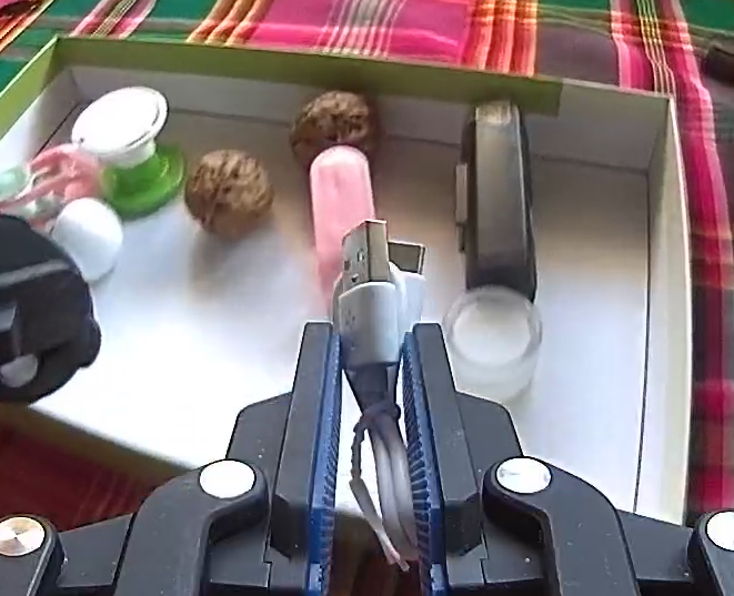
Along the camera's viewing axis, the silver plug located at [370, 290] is 0.119 metres out.
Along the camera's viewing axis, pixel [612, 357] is 0.186 metres out.
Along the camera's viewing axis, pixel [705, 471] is 0.165 metres out.
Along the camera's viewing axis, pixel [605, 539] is 0.072 metres out.
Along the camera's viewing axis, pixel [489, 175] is 0.193 metres out.
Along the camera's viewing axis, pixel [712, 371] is 0.182 metres out.
